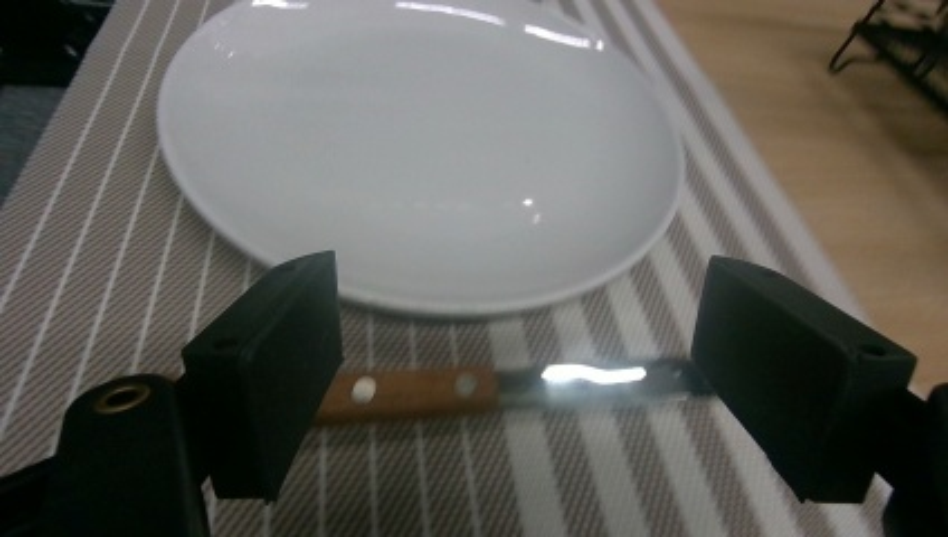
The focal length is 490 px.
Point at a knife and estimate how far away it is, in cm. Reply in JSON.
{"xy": [504, 388], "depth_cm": 14.4}
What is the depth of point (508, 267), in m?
0.16
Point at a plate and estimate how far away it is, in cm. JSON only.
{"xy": [419, 144], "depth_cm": 20.2}
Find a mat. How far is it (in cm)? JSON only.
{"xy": [101, 278], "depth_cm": 14.8}
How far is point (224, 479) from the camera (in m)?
0.07
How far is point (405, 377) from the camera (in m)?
0.13
